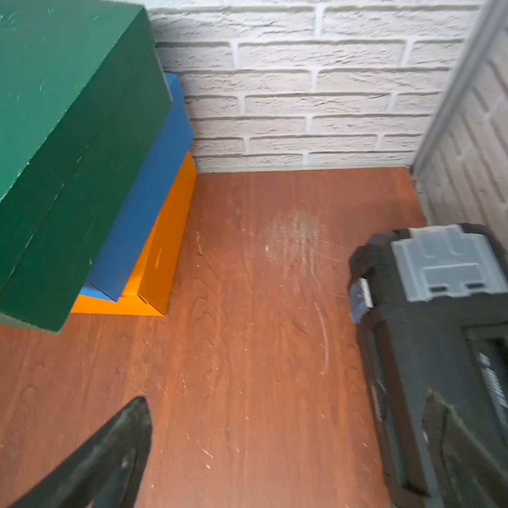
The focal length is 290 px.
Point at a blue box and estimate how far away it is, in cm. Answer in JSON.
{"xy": [113, 265], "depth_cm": 38.2}
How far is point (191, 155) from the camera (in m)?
0.661
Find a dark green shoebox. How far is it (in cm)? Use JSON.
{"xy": [34, 113], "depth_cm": 24.6}
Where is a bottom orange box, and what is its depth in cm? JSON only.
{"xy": [147, 293], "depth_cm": 45.6}
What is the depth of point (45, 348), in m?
0.491
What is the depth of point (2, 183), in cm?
21.4
